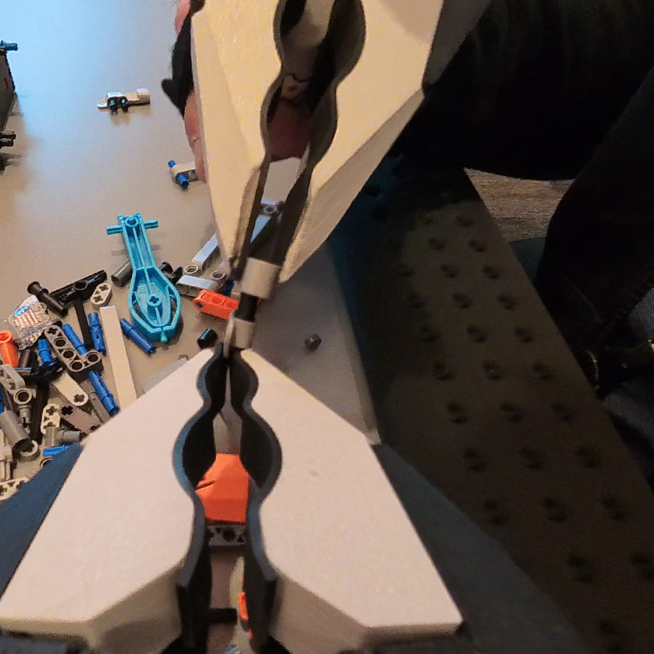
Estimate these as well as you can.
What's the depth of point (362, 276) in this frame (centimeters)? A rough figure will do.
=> That's 27 centimeters.
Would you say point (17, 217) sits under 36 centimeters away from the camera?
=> Yes
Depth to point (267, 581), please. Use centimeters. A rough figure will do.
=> Maybe 6 centimeters.
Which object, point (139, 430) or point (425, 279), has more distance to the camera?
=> That would be point (425, 279).
